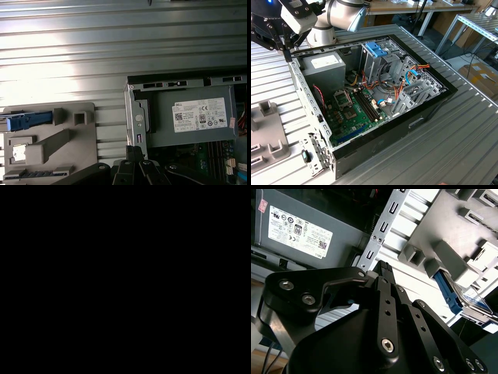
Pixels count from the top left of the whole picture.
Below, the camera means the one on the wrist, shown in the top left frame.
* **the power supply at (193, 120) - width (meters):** 0.08
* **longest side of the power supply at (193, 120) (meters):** 0.12
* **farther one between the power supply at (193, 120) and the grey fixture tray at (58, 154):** grey fixture tray
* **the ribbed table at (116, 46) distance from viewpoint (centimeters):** 38
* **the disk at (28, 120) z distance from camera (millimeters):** 246
